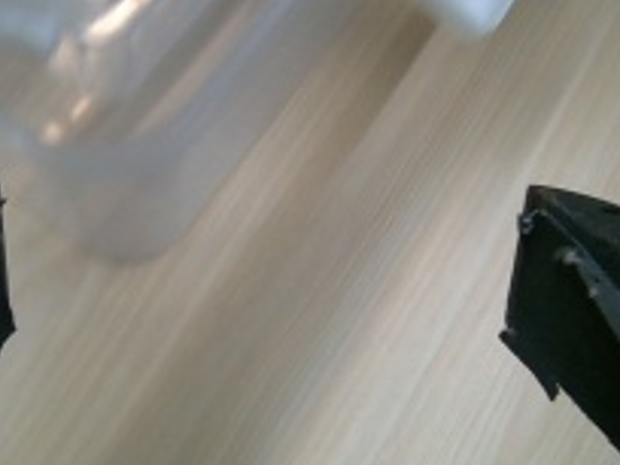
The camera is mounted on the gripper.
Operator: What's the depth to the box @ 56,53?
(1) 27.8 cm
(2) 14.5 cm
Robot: (1) 27.8 cm
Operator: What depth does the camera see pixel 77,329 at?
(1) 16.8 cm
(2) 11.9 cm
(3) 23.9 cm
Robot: (3) 23.9 cm
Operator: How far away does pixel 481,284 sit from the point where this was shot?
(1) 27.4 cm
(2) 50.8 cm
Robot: (1) 27.4 cm
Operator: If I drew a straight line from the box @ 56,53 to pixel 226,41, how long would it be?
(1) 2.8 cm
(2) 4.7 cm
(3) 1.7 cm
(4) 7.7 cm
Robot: (4) 7.7 cm
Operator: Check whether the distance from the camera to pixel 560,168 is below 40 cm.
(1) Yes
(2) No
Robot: (1) Yes
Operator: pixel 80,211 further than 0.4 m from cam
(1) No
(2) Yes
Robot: (1) No
